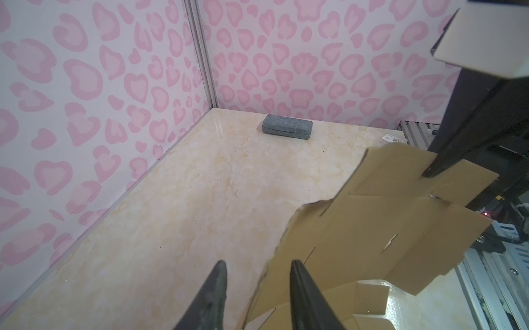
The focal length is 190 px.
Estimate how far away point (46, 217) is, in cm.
36.5
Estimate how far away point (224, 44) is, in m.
0.68
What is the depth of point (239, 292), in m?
0.31
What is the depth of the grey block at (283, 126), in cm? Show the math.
Actual span ≈ 15.9 cm
Opposite edges: (262, 123), (311, 130)
Apparent span = sqrt((311 - 262)^2 + (130 - 123)^2) = 49 px
Distance from the camera = focal length * actual span / apparent span = 190 * 15.9 / 49 = 61.7 cm
